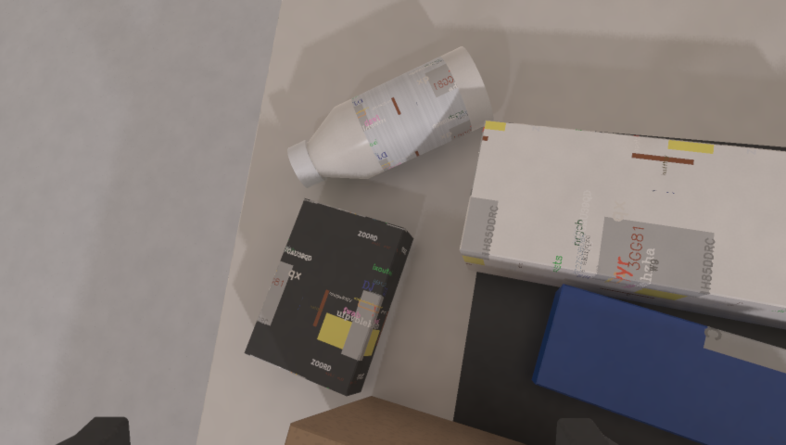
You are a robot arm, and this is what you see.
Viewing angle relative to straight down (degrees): 19
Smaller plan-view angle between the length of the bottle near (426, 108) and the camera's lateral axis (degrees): 21
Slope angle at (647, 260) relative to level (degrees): 0
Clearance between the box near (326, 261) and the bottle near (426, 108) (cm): 0.9
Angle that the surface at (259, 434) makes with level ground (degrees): 0
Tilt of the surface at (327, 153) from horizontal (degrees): 37
